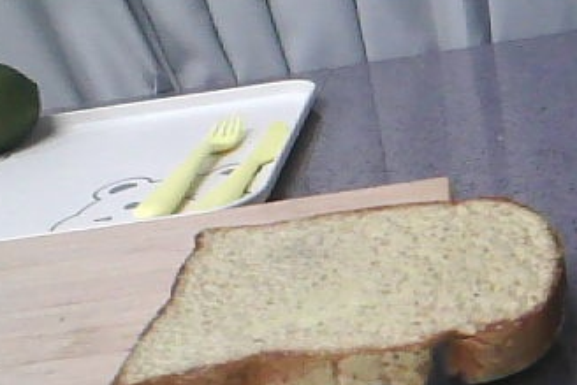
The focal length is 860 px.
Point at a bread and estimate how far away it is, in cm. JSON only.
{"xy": [357, 292], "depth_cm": 28.8}
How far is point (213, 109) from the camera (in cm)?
67.6
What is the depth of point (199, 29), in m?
0.759
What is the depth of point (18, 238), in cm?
44.3
